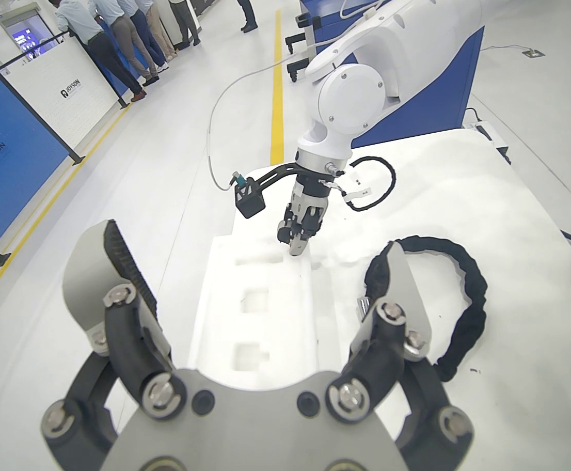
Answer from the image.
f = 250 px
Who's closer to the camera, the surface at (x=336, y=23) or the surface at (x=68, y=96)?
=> surface at (x=336, y=23)
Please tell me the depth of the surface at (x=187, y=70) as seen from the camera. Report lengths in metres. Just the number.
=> 3.87
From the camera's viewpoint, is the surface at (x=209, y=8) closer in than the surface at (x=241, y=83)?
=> No.
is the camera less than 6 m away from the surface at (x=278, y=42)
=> Yes.
